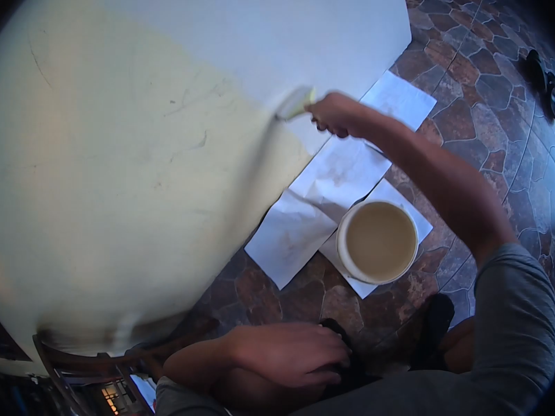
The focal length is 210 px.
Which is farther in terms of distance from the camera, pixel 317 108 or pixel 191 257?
pixel 191 257

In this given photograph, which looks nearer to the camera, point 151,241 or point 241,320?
point 151,241

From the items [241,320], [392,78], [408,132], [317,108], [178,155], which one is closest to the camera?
[408,132]

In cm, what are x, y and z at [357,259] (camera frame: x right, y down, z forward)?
(21.7, 13.8, 53.5)

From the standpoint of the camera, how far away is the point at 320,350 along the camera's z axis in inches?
8.01

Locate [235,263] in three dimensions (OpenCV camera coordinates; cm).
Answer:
(-16.6, 22.0, 82.0)

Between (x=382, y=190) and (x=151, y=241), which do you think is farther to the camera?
(x=382, y=190)

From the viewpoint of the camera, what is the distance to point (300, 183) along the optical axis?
27.23 inches

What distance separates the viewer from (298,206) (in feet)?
2.205

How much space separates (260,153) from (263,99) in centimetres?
14.1

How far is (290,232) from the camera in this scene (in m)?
0.692

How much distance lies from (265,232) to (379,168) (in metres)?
0.435

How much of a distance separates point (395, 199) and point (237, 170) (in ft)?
1.451

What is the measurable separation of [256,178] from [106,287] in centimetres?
56.0

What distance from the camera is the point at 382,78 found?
0.586 m

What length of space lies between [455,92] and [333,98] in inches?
23.49

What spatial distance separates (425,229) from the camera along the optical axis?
49.6 centimetres

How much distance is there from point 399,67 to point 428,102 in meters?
0.184

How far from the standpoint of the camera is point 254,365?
184 millimetres

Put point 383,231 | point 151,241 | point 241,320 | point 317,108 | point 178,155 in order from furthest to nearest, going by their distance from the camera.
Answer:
1. point 241,320
2. point 383,231
3. point 151,241
4. point 178,155
5. point 317,108

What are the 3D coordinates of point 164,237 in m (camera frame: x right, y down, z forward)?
(-0.292, 0.077, 0.494)

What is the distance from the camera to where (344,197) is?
0.610 meters

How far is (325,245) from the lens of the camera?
642 millimetres
